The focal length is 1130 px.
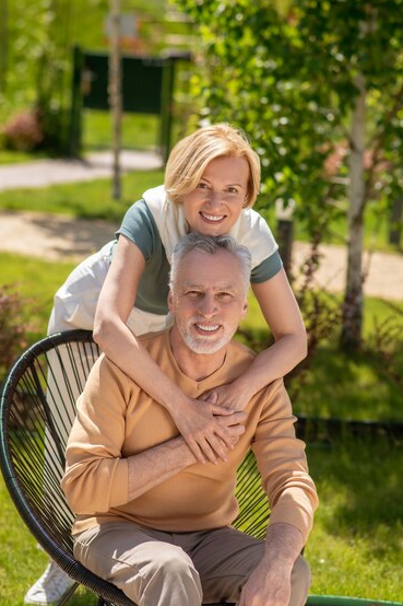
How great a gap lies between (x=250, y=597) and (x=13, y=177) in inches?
408

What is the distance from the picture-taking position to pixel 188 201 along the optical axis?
9.56ft

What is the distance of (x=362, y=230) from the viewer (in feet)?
21.0

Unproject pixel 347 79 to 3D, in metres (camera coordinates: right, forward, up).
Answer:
(0.77, 5.93, 1.18)

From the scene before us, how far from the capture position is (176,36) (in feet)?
71.0

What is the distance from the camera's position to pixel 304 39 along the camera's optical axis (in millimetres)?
5861

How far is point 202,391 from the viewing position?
9.45 feet

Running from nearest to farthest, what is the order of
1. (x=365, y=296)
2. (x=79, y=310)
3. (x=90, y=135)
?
(x=79, y=310), (x=365, y=296), (x=90, y=135)

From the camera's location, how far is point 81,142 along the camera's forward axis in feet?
51.7

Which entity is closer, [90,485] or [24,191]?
[90,485]

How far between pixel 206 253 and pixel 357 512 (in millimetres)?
1998

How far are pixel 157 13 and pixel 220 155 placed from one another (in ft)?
72.4

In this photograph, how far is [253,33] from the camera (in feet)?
19.5

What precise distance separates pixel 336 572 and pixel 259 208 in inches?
86.8

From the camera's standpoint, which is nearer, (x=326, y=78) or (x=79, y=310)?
(x=79, y=310)

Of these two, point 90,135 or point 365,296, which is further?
point 90,135

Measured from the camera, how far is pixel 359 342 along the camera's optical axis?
21.4 ft

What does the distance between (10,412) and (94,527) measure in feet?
1.57

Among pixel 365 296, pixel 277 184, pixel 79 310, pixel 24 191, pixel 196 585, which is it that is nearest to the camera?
pixel 196 585

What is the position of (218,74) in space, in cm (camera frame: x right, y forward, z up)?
(11, 683, 138)

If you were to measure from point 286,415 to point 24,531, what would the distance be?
1.61 meters

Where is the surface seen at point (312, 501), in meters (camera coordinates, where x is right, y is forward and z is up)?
(0.28, 2.81, -0.49)

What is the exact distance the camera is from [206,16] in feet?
19.5
